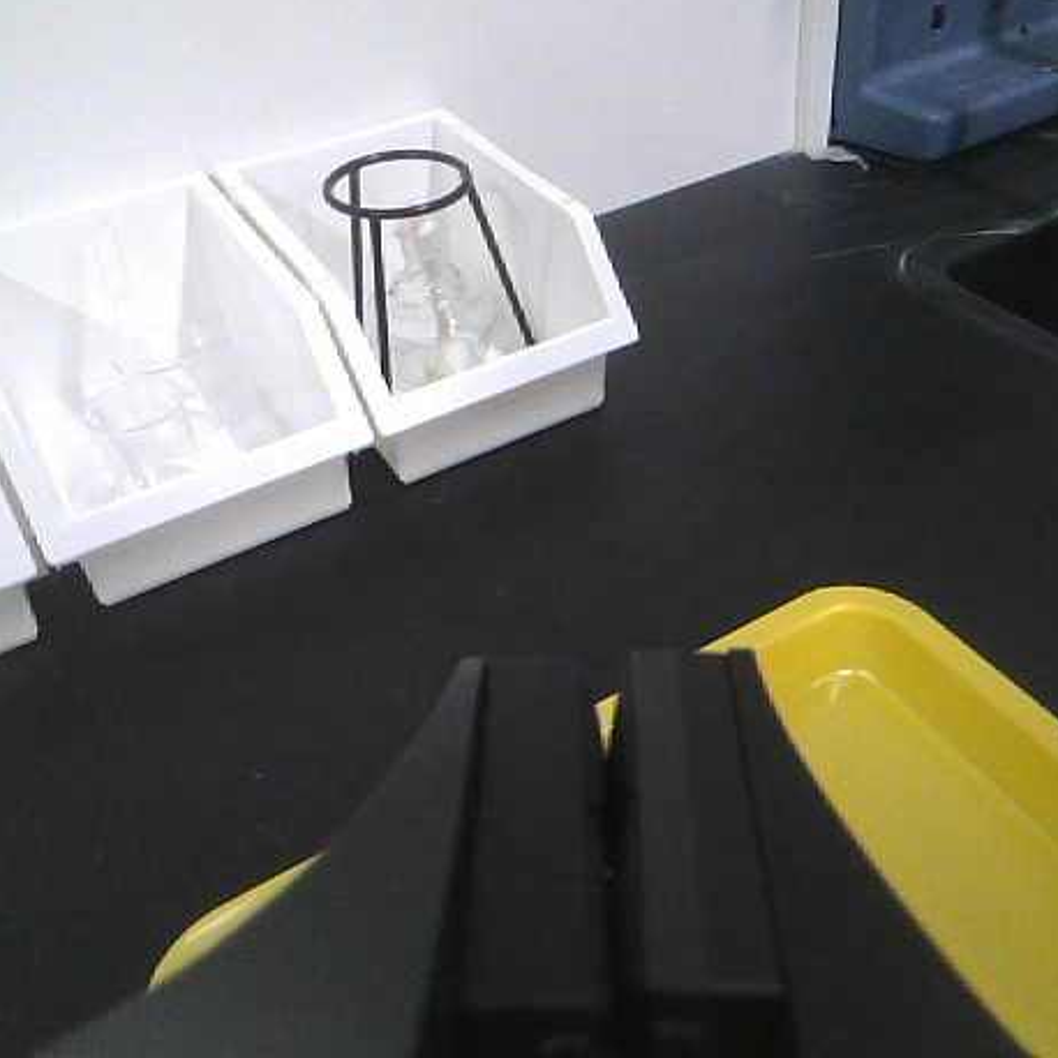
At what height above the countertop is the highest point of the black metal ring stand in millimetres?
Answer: Roughly 125 millimeters.
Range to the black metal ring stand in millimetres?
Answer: Roughly 644 millimeters.
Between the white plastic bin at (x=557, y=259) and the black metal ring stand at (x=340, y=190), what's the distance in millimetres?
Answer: Roughly 130 millimeters.
